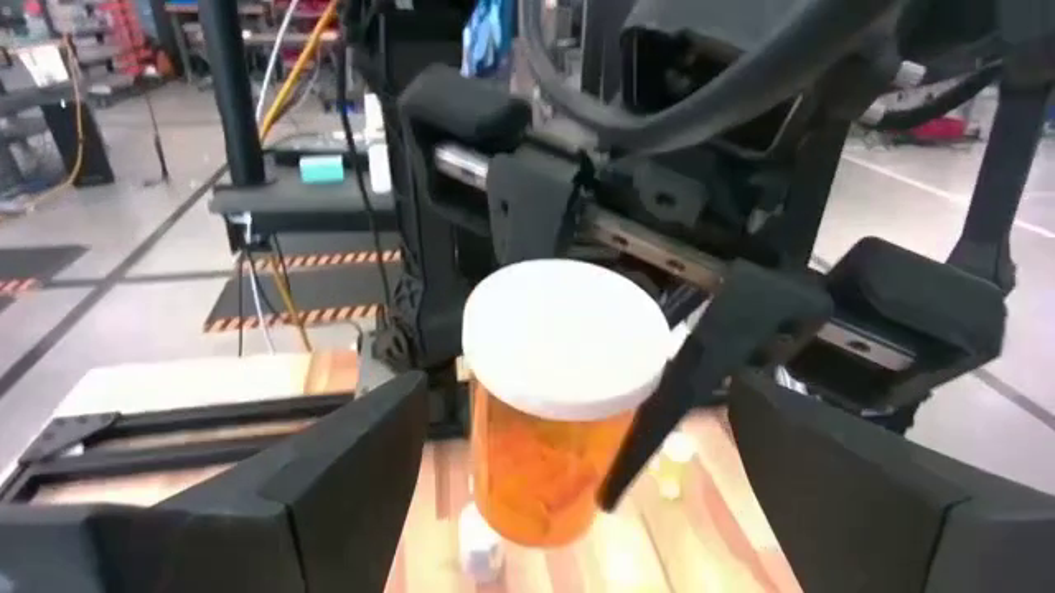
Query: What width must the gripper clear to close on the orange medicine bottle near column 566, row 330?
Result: 3.4 cm
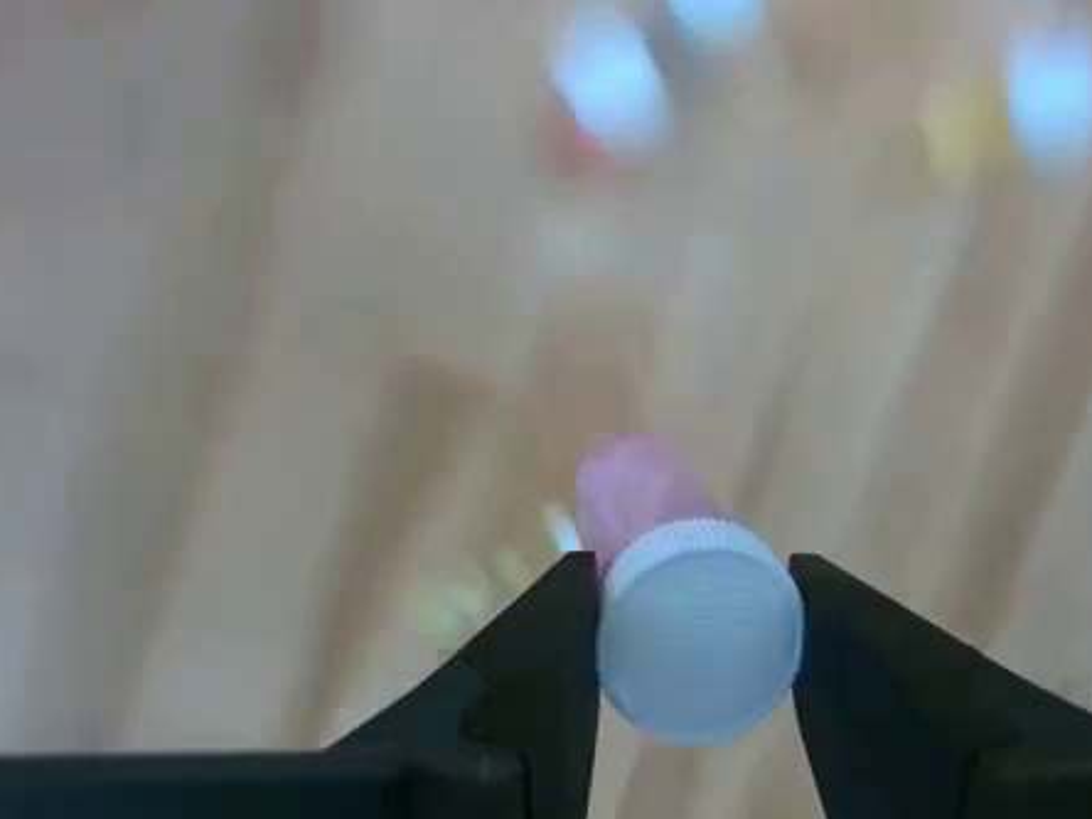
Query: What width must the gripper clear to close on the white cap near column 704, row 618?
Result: 2.3 cm
